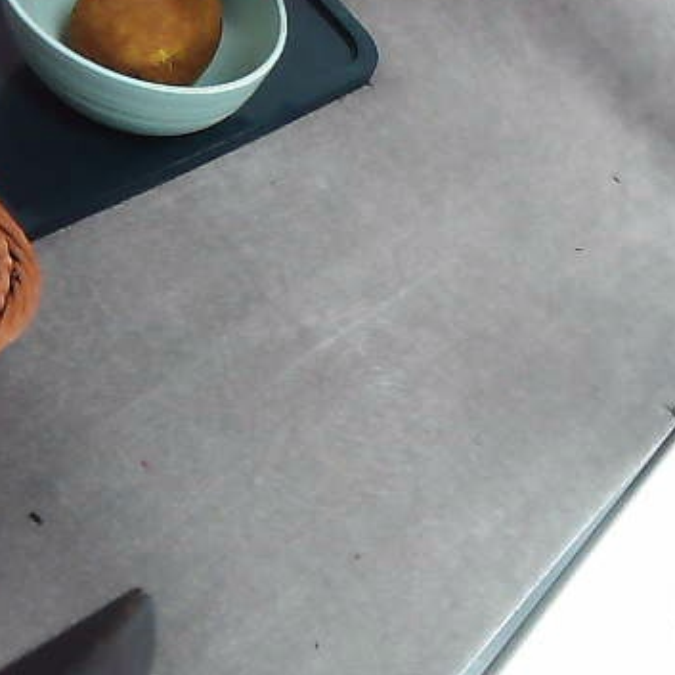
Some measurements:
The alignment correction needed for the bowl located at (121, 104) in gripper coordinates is 5.0 inches to the left and 2.3 inches up.
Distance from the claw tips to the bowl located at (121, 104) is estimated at 12.3 inches.
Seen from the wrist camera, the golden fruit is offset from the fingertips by 4.7 inches to the left.
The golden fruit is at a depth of 14.6 inches.
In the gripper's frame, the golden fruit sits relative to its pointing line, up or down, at 3.7 inches up.
